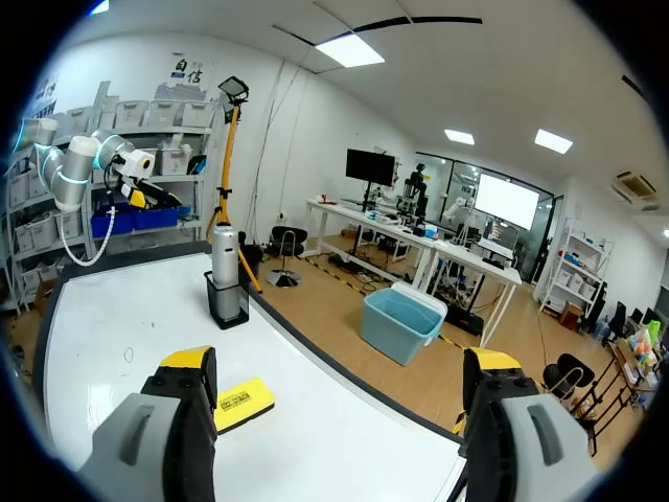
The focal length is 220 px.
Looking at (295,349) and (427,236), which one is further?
(427,236)

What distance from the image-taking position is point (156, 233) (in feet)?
5.471

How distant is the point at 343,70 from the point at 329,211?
2109mm

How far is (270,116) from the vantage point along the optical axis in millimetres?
2275

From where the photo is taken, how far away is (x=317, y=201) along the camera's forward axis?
2.600 m

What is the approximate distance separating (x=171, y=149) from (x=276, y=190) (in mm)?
1652

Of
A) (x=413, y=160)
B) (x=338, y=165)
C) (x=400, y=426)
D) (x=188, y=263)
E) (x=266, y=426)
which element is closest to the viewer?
(x=266, y=426)

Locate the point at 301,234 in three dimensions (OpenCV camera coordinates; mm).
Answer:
(-339, -187, 1904)

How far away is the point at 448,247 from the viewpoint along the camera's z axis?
1.746 metres

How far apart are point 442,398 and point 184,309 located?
4.803 feet

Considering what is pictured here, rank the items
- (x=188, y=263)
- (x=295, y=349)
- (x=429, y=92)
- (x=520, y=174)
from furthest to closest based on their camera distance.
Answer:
(x=520, y=174) → (x=429, y=92) → (x=188, y=263) → (x=295, y=349)

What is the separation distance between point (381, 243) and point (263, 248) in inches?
84.99

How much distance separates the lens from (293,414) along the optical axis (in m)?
0.253

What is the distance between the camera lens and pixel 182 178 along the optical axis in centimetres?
142.6

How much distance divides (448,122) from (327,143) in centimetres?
235.6

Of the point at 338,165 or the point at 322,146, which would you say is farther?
the point at 338,165

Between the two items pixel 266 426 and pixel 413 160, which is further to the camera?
pixel 413 160

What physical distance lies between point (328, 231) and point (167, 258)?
3.465 m

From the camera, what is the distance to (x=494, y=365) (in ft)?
0.208

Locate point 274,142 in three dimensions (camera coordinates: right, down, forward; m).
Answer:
(-0.848, -1.460, 2.484)

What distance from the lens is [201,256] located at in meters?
0.639

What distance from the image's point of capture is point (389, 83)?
7.883 feet

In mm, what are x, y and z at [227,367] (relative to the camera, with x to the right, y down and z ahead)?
(-189, 186, 300)
